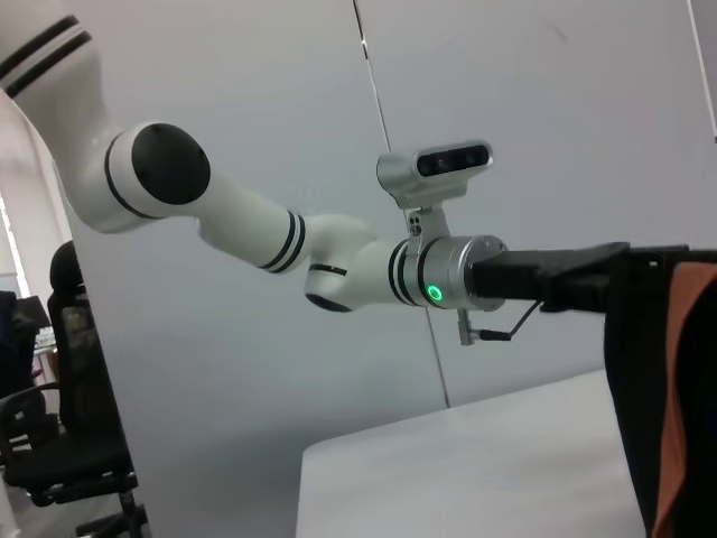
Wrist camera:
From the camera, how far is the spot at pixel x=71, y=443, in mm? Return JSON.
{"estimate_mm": 2605}
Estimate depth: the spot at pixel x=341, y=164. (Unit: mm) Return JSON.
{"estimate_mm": 835}
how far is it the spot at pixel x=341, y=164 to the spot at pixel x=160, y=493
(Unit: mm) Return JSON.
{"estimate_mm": 465}
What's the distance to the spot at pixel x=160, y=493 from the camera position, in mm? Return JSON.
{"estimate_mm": 846}
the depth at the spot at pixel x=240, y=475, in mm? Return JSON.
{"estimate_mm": 851}
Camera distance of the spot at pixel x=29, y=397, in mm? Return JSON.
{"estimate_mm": 2814}
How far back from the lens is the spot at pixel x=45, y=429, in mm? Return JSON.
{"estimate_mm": 2837}
